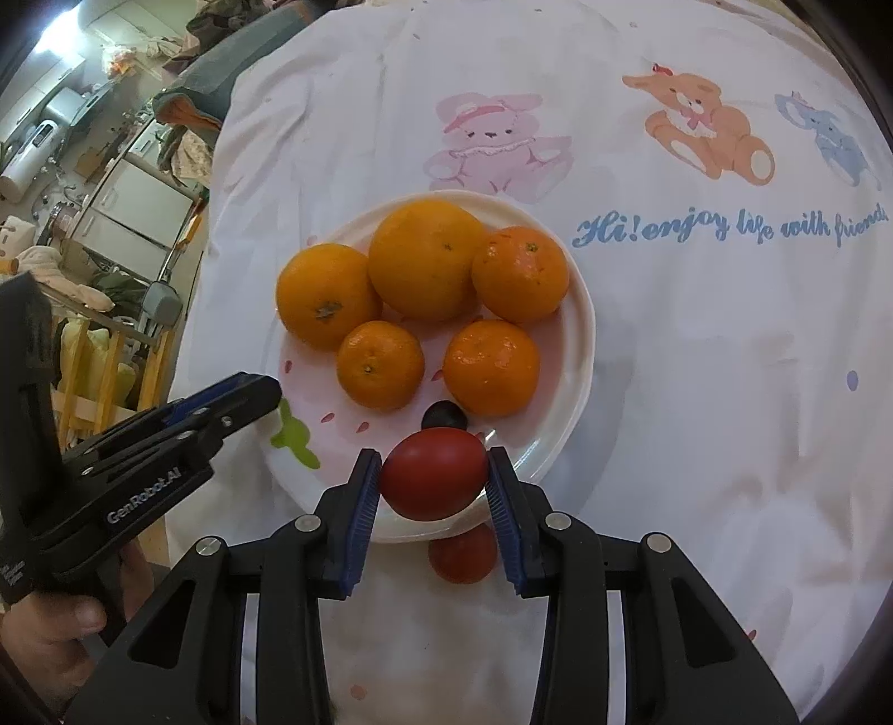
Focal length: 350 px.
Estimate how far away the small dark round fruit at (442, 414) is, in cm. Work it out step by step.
Real span ≈ 2.0 cm
Edges: (424, 414), (466, 415)
Span in pixels = √((466 − 424)² + (415 − 414)²) = 42 px
Depth = focal length × real span ÷ span in pixels = 350 × 2.0 ÷ 42 = 16.7 cm
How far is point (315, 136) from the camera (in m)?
0.296
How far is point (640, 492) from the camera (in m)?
0.116
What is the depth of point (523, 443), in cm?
14.1
